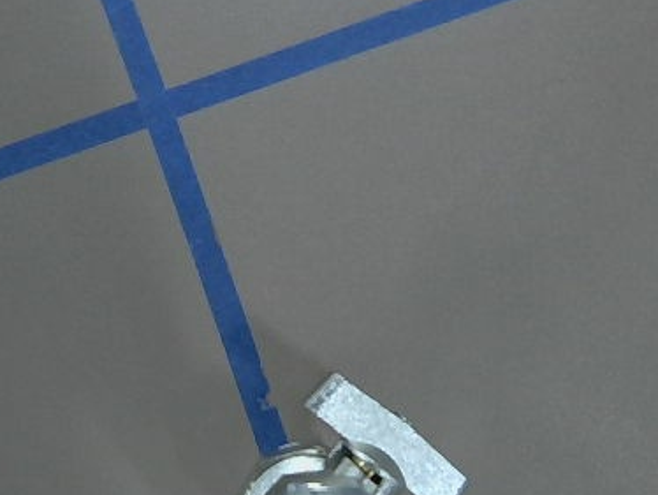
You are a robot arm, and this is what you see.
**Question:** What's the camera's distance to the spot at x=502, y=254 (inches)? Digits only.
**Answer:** 10.7

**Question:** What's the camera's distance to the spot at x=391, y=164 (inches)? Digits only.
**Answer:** 10.6

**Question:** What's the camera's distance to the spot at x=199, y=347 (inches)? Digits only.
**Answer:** 10.3

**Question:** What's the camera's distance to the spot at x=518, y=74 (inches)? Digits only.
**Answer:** 10.8

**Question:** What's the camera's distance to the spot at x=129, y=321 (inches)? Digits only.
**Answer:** 10.3

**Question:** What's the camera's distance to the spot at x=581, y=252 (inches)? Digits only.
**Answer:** 10.7

